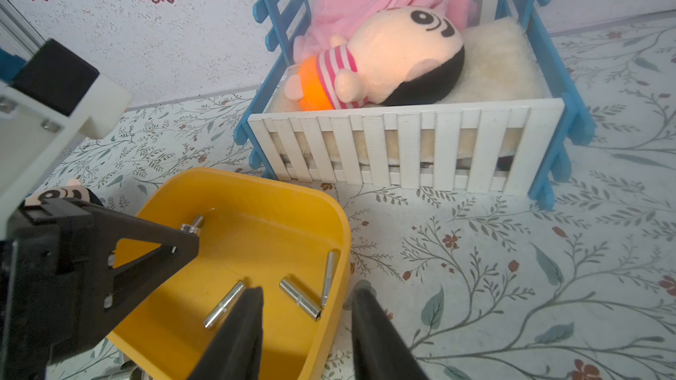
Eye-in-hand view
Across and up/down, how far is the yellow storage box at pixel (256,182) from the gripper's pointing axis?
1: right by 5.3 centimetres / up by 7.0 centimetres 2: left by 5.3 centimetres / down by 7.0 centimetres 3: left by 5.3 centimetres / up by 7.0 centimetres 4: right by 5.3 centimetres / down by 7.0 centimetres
2
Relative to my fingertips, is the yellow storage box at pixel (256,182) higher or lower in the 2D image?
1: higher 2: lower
1
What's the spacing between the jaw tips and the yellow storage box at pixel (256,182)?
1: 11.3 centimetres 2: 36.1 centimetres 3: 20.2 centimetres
3
